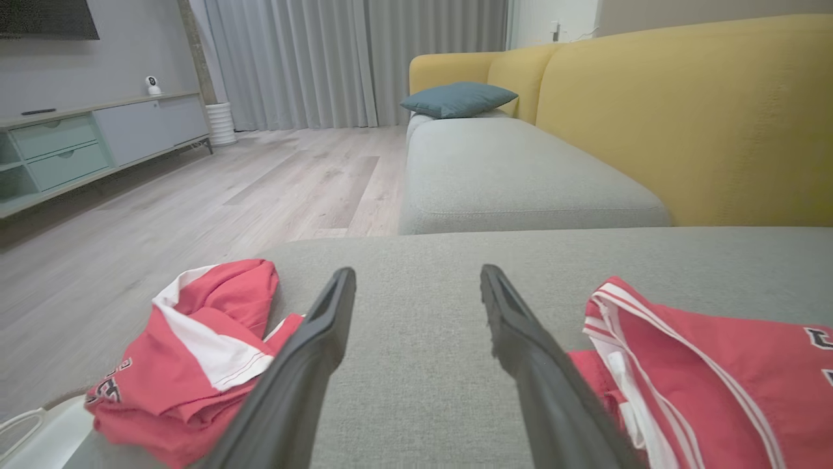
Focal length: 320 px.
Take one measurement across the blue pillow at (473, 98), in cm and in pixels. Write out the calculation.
True size ~ 64.9 cm
Opposite edges: (400, 103), (516, 96)
Size in pixels = sqrt((516 - 400)**2 + (103 - 96)**2) = 116 px
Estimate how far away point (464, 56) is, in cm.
261.2
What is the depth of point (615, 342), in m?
0.223
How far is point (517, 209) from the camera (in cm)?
63.9
